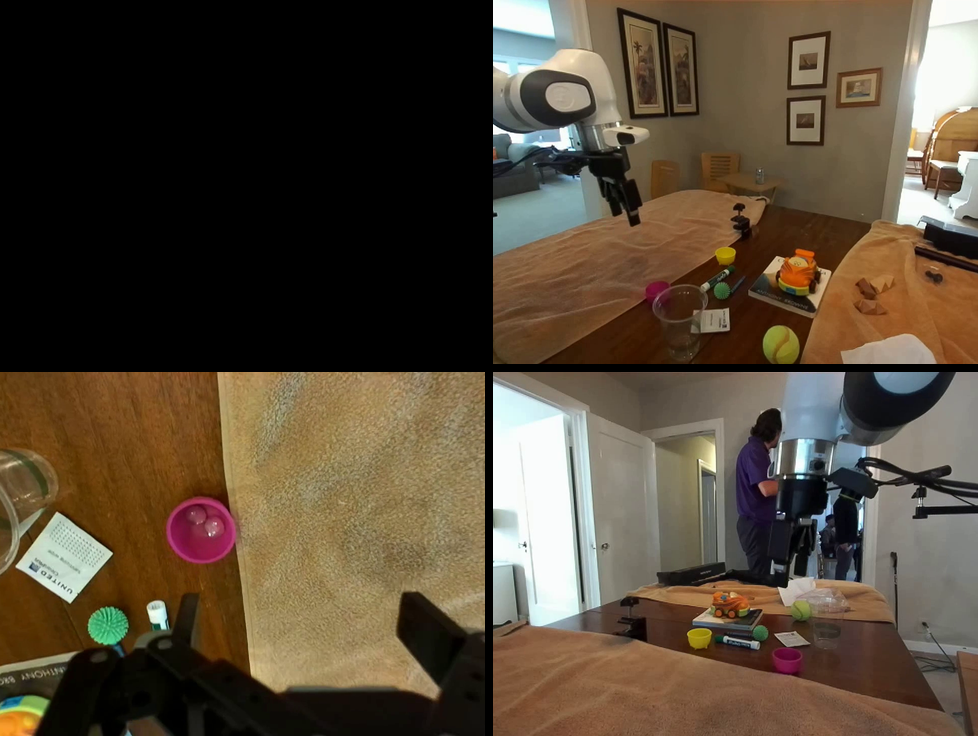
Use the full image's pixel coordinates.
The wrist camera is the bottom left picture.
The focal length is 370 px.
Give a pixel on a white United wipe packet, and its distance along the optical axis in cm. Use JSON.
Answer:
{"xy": [63, 558], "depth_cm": 36.4}

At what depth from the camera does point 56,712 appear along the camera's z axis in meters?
0.09

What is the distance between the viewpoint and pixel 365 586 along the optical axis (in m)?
0.38

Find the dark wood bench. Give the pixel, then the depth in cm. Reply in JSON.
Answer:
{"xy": [128, 448], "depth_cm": 32.1}

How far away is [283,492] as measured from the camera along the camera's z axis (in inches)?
13.08

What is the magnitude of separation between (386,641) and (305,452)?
9.07 inches

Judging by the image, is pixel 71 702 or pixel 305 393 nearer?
pixel 71 702

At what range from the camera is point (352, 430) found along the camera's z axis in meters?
0.31

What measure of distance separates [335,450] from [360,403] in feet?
0.13

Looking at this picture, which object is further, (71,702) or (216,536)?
(216,536)

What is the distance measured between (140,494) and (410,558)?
265 mm

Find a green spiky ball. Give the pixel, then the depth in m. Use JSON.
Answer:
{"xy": [108, 626], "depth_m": 0.374}

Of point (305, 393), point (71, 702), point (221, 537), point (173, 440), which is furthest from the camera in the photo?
point (221, 537)

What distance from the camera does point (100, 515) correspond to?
34.9cm

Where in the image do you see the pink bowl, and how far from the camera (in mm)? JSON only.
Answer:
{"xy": [204, 548], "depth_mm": 350}

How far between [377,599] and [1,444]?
386 millimetres

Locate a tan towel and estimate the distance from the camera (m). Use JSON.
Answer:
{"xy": [386, 499], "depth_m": 0.338}

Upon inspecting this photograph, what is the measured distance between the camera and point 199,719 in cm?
9.7

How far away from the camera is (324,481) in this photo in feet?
1.08

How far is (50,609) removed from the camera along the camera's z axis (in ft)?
1.30

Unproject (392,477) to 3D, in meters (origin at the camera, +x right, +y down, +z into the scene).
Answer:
(0.132, -0.067, 0.330)

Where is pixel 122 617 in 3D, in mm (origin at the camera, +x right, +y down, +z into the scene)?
(-124, 65, 380)
